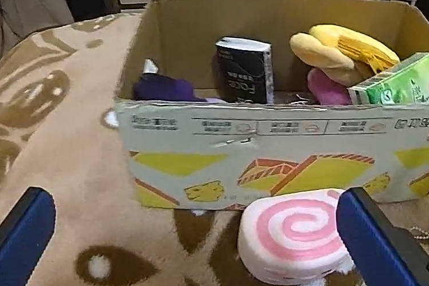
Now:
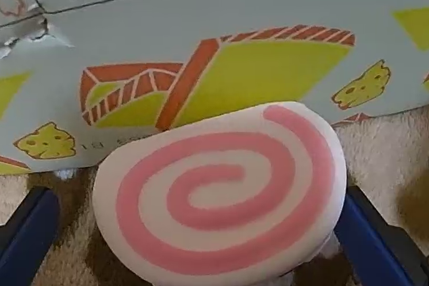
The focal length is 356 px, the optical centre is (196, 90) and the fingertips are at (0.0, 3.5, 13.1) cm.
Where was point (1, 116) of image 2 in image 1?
[191, 173]
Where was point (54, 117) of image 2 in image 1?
[222, 178]
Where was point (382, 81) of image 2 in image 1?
[384, 183]
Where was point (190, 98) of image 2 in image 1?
[293, 180]
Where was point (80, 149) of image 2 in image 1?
[222, 198]
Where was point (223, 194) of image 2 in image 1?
[307, 226]
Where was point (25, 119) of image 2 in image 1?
[204, 177]
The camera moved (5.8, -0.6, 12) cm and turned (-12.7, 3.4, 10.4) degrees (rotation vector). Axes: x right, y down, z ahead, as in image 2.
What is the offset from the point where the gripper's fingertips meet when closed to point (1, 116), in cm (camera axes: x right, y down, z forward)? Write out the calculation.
In image 1: (191, 173)
Lens distortion: too large to triangulate
Estimated depth ≈ 11.2 cm
Right of the camera ≈ -6.9 cm
Down from the camera ≈ 0.9 cm
Offset = (right, down, depth) − fingertips = (-6.9, 0.9, 11.2) − (0.0, 3.5, 13.1) = (-6.9, -2.6, -1.9) cm
Would closing now pinch that exact spot? no
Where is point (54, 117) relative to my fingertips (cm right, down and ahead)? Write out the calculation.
In image 1: (222, 178)
Lens distortion: small
With the camera's turn undone = (222, 178) rotated by (12.7, -3.4, -10.4) degrees = (208, 94)
Disparity in x = 208 − 54 = 154 px
Pixels from centre = 208 − 196 = 12 px
Depth = (focal length × move right − pixels from centre × move ahead) ÷ disparity = (356 × 5.8 − 12 × 12) ÷ 154 = (2064.8 − 144) ÷ 154 = 1920.8 ÷ 154 = 12.5 cm
Right of the camera ≈ -5.3 cm
Down from the camera ≈ 1.0 cm
Offset = (right, down, depth) − fingertips = (-5.3, 1.0, 12.5) − (0.0, 3.5, 13.1) = (-5.3, -2.5, -0.6) cm
Would closing now pinch that exact spot? no
